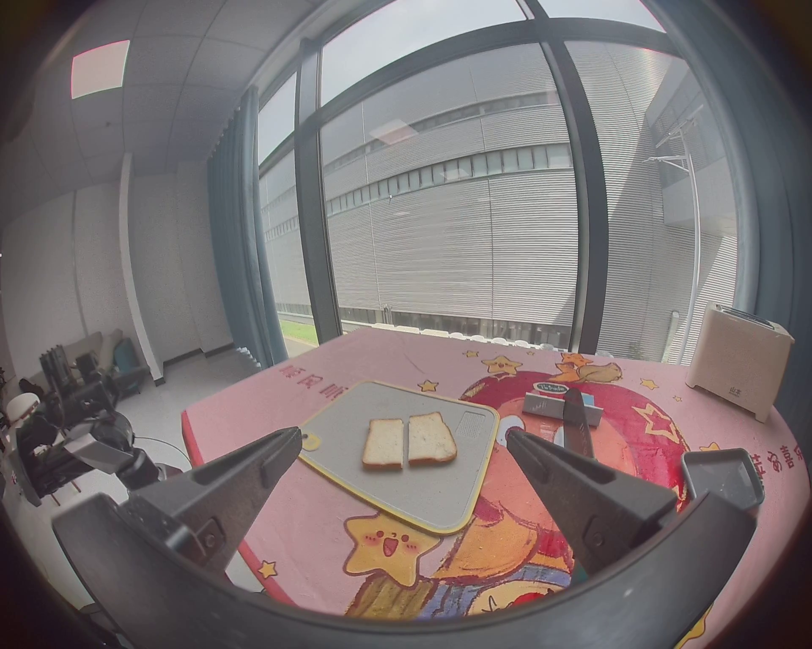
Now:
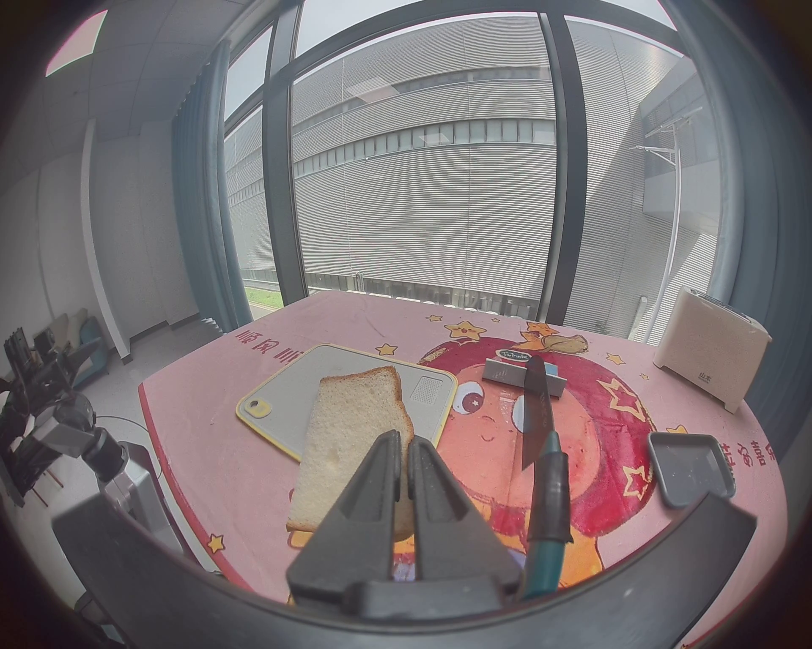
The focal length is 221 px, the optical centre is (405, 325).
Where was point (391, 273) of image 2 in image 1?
[419, 306]
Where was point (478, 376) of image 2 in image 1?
[518, 409]
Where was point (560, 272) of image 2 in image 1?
[590, 300]
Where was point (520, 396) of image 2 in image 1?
[560, 427]
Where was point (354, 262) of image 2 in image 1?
[382, 296]
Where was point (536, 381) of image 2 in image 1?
[574, 412]
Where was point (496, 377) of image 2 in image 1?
[535, 410]
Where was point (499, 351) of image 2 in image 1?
[536, 385]
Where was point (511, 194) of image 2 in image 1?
[536, 226]
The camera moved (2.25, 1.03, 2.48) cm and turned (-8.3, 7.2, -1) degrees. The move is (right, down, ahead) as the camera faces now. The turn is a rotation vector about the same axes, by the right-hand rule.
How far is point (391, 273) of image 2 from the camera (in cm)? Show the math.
Same point in image 1: (419, 306)
Lens distortion: small
Without the rotation = (419, 306) rotated by (8.3, -7.2, 1) degrees = (392, 273)
Disparity in x = 392 − 391 = 1 px, too small to triangulate
Depth ≈ 106.5 cm
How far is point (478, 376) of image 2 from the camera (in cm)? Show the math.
Same point in image 1: (518, 409)
Lens distortion: too large to triangulate
Depth ≈ 31.2 cm
